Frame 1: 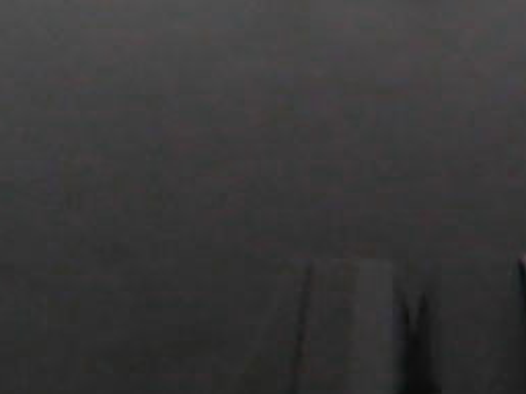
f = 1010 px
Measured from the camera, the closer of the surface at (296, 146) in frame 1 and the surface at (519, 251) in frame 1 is the surface at (519, 251) in frame 1.
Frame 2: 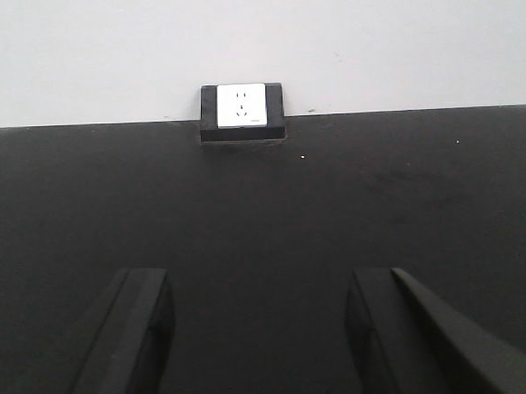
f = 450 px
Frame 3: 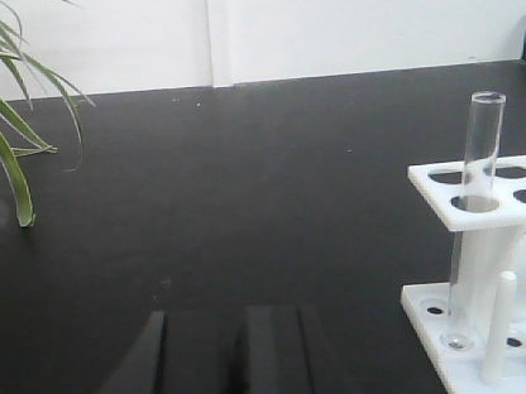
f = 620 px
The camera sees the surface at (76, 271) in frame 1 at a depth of 0.430 m.
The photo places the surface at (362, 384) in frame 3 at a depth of 0.347 m.
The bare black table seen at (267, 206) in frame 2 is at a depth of 0.624 m.
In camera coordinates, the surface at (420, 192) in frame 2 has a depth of 0.636 m.
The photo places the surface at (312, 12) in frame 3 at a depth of 0.854 m.
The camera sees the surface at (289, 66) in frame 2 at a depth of 0.792 m.
